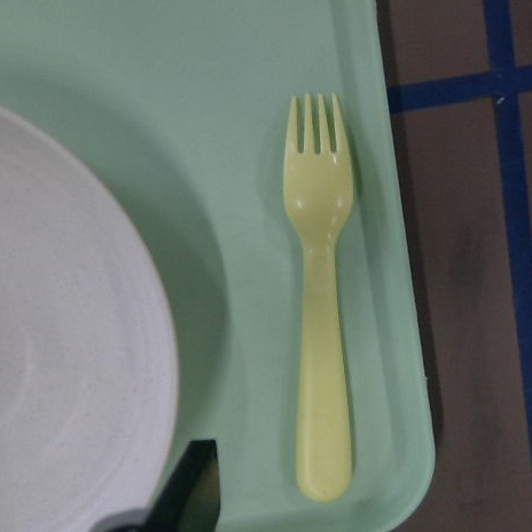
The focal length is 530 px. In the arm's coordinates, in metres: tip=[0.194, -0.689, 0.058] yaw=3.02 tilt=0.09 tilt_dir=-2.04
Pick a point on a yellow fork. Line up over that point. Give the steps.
Yellow fork: pixel (320, 326)
Going straight down, the gripper lands at: (364, 398)
Error right in the picture: about -0.017 m
Error up in the picture: about 0.031 m
Picture right, in the arm's axes = (cos(yaw), sin(yaw)) = (cos(3.02), sin(3.02)) = (-0.993, 0.121)
Picture up, in the arm's axes = (-sin(yaw), cos(yaw)) = (-0.121, -0.993)
Move = error right * picture right + error up * picture up = -0.017 * (-0.993, 0.121) + 0.031 * (-0.121, -0.993) = (0.013, -0.033) m
Target = tip + move = (0.194, -0.689) + (0.013, -0.033) = (0.207, -0.722) m
Distance to move = sqrt(0.013^2 + (-0.033)^2) = 0.035 m
Lined up before the move (within 0.02 m)? 0.035 >= 0.02, so no
